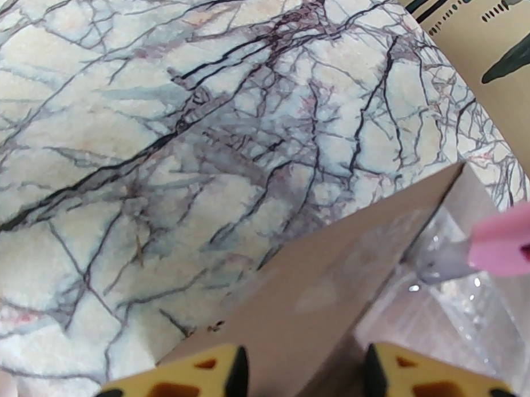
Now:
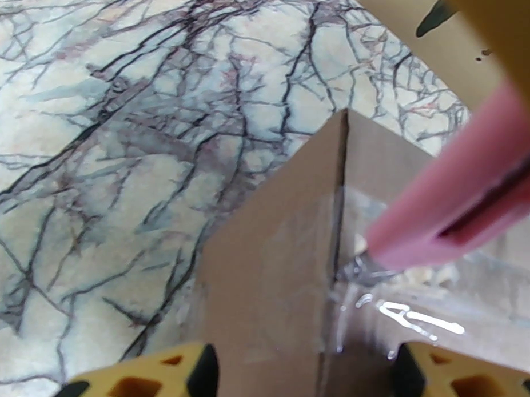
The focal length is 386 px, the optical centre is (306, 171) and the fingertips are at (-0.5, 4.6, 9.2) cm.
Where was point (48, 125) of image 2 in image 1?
[122, 126]
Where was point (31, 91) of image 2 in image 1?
[107, 86]
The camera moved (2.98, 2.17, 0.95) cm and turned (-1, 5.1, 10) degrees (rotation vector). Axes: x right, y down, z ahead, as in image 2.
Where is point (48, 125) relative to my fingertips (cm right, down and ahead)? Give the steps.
Same point in image 1: (122, 126)
Lens distortion: too large to triangulate
Depth ≈ 22.3 cm
Right of the camera ≈ -18.4 cm
Down from the camera ≈ -3.3 cm
From the fingertips = (right, down, depth) − fingertips = (-18.4, -3.3, 22.3) − (-0.5, 4.6, 9.2) = (-17.9, -7.9, 13.1) cm
Between the fingers? no
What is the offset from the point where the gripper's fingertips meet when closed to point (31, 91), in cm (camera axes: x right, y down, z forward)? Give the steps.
Same point in image 1: (107, 86)
Lens distortion: too large to triangulate
Depth ≈ 22.4 cm
Right of the camera ≈ -20.6 cm
Down from the camera ≈ -6.0 cm
From the fingertips = (right, down, depth) − fingertips = (-20.6, -6.0, 22.4) − (-0.5, 4.6, 9.2) = (-20.1, -10.6, 13.2) cm
Between the fingers? no
